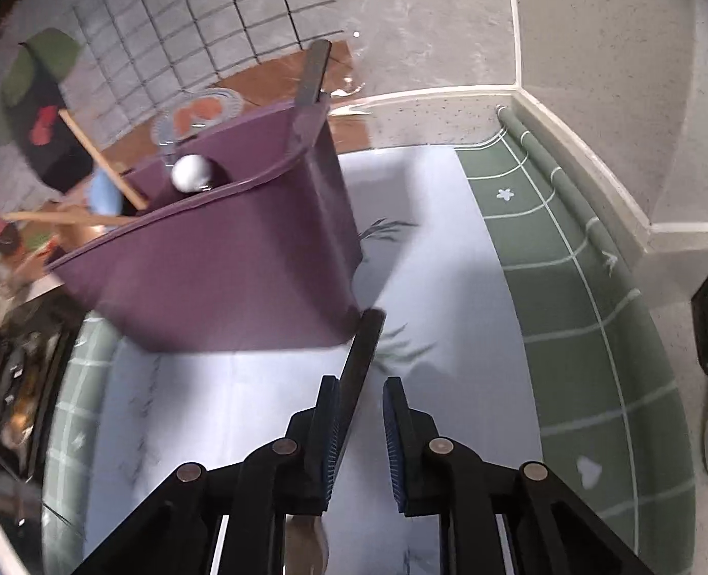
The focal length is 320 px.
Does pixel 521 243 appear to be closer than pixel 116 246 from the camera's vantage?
No

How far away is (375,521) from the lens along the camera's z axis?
10.9cm

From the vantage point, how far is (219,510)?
0.200 feet

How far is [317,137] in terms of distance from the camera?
11.5 centimetres

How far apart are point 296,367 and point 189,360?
0.270ft

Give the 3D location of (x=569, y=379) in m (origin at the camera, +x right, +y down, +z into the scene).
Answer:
(0.106, 0.044, 0.122)

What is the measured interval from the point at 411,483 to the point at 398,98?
0.282 meters

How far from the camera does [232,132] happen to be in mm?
146

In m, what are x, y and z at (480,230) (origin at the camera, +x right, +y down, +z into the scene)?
(0.083, -0.039, 0.195)

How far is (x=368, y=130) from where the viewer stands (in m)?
0.264

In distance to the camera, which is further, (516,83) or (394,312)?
(516,83)

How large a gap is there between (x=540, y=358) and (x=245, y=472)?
13.9cm

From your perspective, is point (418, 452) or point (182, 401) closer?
point (418, 452)

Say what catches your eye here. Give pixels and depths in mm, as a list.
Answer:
- spoon (356, 363): 156 mm
- purple holder (239, 266): 117 mm
- white mat (443, 286): 175 mm

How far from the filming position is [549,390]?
0.123 m

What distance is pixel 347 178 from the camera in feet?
0.868

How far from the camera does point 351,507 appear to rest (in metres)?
0.115

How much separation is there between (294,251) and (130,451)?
0.186 m
